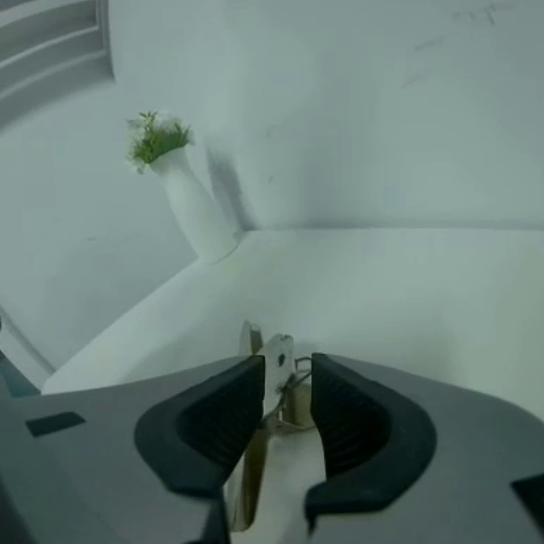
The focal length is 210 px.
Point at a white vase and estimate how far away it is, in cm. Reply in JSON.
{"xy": [200, 220], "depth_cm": 39.5}
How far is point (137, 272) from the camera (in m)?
0.683
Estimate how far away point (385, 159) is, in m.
0.248
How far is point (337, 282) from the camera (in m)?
0.249
